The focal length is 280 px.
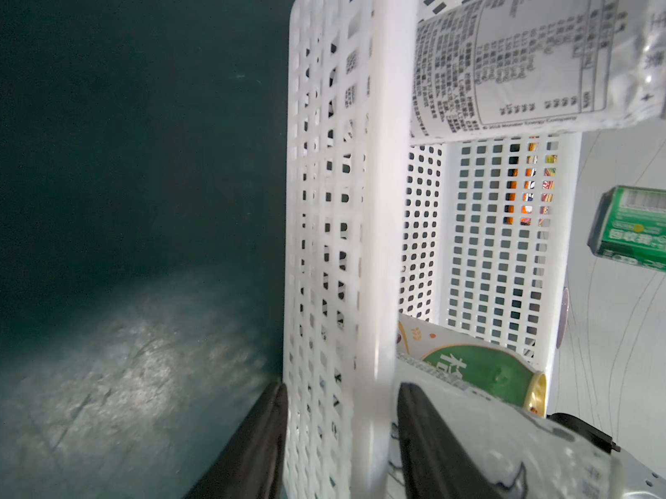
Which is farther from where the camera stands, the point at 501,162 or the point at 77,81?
the point at 501,162

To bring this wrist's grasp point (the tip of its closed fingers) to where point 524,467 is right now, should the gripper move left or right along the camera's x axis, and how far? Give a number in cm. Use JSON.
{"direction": "right", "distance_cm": 5.7}

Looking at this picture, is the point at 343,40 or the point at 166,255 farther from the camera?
the point at 166,255

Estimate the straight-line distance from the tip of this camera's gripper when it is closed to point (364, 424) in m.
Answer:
0.03

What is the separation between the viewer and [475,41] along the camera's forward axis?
0.10 meters

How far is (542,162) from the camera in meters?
0.22

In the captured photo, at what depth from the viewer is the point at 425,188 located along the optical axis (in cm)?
25.4

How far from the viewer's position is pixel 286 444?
155mm

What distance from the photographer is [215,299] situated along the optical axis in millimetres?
145

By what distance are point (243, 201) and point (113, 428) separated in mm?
108

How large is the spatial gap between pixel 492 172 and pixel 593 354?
0.62 meters

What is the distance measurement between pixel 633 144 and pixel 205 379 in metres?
0.80

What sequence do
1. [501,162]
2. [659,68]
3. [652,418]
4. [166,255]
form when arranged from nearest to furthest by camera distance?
[659,68] → [166,255] → [501,162] → [652,418]

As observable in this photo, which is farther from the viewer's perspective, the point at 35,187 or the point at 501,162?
the point at 501,162

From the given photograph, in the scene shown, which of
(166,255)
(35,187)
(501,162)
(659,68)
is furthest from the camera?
(501,162)

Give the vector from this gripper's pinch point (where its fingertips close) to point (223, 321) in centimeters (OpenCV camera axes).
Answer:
(-6.1, -1.3, 5.3)

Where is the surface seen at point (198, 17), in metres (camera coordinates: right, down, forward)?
(-0.059, -0.096, 0.123)

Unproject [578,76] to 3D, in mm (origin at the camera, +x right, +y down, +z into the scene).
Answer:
(80, -53, 86)

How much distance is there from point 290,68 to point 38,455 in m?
0.19

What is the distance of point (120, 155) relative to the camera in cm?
11.3

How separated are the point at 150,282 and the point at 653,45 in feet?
0.62

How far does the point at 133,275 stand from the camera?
121 millimetres

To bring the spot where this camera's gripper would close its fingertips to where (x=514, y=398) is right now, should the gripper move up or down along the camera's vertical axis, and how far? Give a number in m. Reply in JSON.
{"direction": "down", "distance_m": 0.022}

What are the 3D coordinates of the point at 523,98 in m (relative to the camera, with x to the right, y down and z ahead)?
(0.071, -0.052, 0.099)

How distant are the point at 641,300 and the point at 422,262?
60.1 cm

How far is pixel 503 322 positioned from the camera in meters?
0.26

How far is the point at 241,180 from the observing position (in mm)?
146
